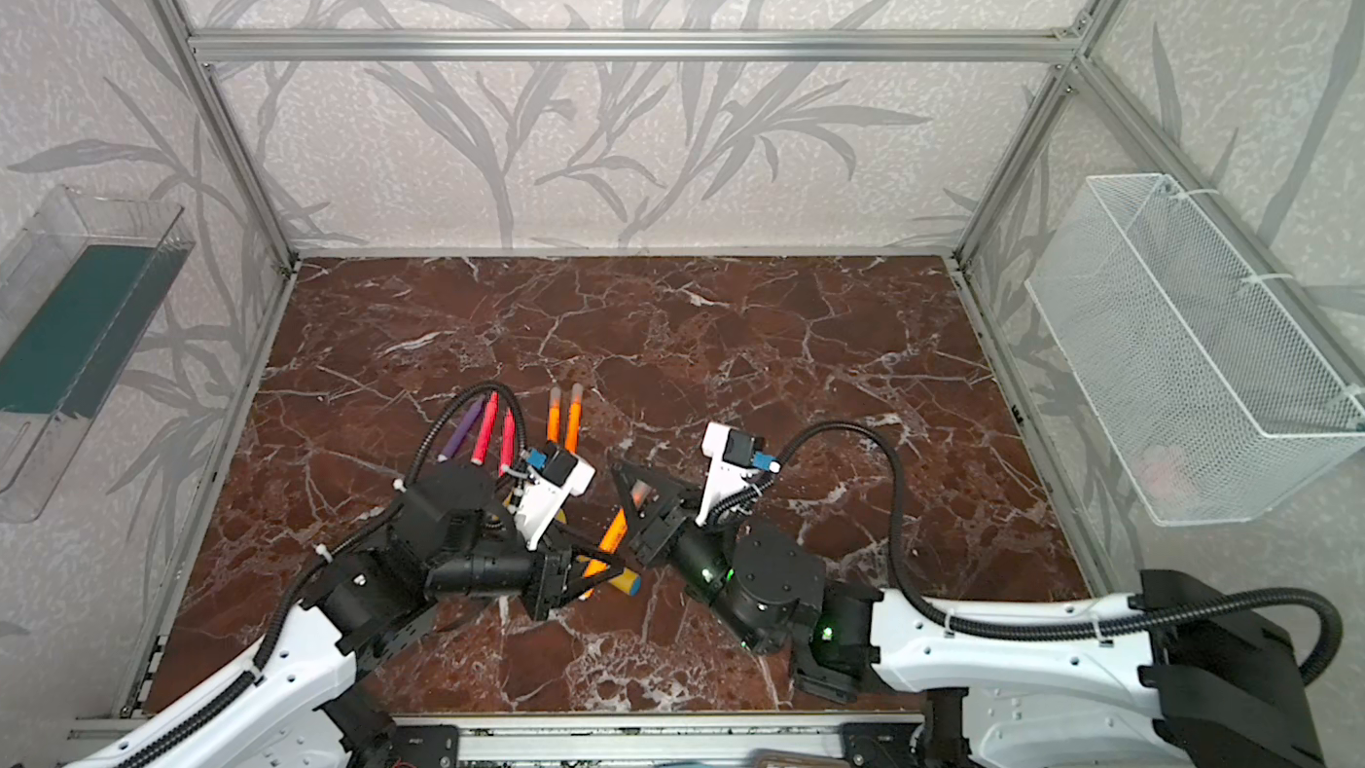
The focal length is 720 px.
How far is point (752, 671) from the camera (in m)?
0.81
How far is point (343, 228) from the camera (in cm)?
124.5
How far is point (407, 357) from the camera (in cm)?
109.9
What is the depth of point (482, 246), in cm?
127.7
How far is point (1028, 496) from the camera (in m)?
0.96
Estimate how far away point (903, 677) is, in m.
0.54
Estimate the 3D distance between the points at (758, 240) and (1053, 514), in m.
0.60
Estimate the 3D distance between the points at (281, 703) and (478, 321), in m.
0.70
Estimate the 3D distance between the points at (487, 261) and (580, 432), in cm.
38.2
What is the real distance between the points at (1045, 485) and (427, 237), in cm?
102.1
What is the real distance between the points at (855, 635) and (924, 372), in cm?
62.5
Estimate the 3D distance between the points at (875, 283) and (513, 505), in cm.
80.9
